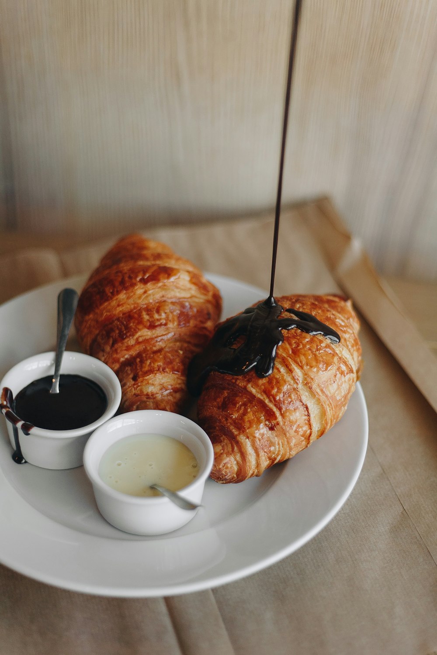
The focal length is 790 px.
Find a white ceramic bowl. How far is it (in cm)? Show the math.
Location: (147, 506)
Endpoints: (132, 532), (163, 412)
Size in pixels = sqrt((163 - 132)**2 + (532 - 412)**2) = 124 px
Physical size ~ 6.3 cm
Depth = focal length * physical size / size in pixels = 790 * 6.3 / 124 = 40.1 cm
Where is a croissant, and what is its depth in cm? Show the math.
Location: (283, 394)
Endpoints: (212, 476), (355, 315)
Size in pixels = sqrt((355 - 212)**2 + (476 - 315)**2) = 215 px
Physical size ~ 11.5 cm
Depth = focal length * physical size / size in pixels = 790 * 11.5 / 215 = 42.3 cm
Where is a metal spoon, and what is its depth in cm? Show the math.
Location: (63, 329)
Endpoints: (53, 392), (69, 289)
Size in pixels = sqrt((69 - 53)**2 + (392 - 289)**2) = 104 px
Physical size ~ 6.4 cm
Depth = focal length * physical size / size in pixels = 790 * 6.4 / 104 = 48.6 cm
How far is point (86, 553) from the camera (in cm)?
38.0
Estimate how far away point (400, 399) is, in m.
0.52
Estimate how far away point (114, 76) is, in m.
0.61
